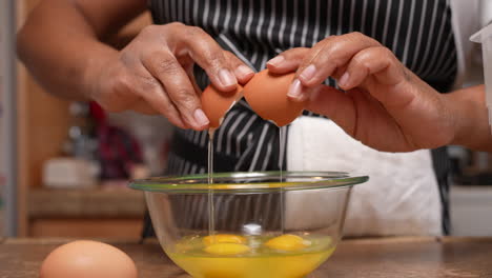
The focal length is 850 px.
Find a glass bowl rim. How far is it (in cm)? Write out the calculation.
Location: (248, 187)
Opposite edges: (128, 185), (368, 179)
Apparent span = sqrt((368 - 128)^2 + (185 - 179)^2) = 240 px
Physical span ≈ 16.8 cm
Distance from the camera = focal length * physical span / apparent span = 850 * 16.8 / 240 = 59.5 cm
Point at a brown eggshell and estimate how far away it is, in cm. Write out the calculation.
Location: (272, 97)
Opposite edges: (252, 78), (294, 119)
Apparent span = sqrt((294 - 252)^2 + (119 - 78)^2) = 59 px
Physical span ≈ 4.3 cm
Distance from the camera = focal length * physical span / apparent span = 850 * 4.3 / 59 = 61.9 cm
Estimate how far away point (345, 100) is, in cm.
68.3
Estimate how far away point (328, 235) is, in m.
0.606
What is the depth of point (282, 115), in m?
0.621
